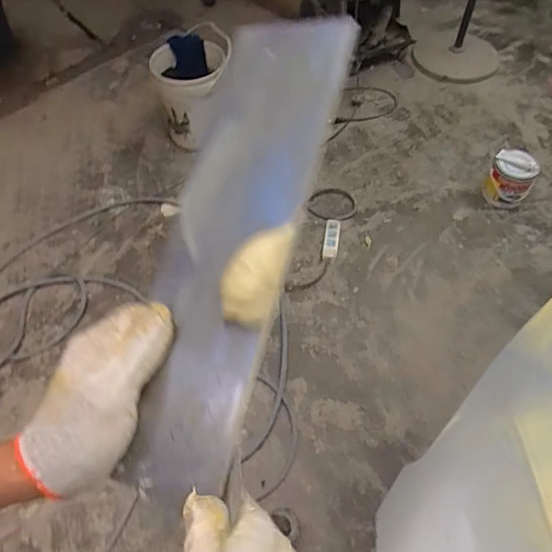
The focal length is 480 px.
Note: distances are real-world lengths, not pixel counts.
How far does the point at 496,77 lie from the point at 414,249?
1.165 meters

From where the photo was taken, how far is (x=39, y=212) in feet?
6.081

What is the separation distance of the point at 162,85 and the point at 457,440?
1787 mm

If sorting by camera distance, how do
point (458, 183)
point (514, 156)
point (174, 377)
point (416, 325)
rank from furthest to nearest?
1. point (458, 183)
2. point (514, 156)
3. point (416, 325)
4. point (174, 377)

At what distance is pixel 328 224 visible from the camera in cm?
181.2

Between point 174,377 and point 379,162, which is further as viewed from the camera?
point 379,162

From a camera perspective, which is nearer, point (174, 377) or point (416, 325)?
point (174, 377)

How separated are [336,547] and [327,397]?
1.301 feet

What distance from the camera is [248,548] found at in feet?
0.796

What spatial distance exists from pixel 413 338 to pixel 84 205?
1.295 m

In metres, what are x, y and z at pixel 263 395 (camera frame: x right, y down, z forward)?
(-0.037, 0.360, 1.455)

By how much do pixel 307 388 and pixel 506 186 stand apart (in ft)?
3.454

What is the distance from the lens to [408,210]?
1.874 metres

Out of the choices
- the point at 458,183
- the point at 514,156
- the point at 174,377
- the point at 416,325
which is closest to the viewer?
the point at 174,377

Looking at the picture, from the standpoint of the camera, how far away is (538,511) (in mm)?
417

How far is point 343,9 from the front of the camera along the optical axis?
219.2 cm

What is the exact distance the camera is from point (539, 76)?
2.303m

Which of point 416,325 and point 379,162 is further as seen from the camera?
point 379,162

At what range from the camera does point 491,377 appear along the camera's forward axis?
51.3cm

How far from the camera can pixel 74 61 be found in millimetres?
2445

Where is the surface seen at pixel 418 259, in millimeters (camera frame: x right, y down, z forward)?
(506, -60, 1722)

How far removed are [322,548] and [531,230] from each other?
1.313 m

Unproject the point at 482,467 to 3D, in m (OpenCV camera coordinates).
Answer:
(0.193, 0.179, 0.452)
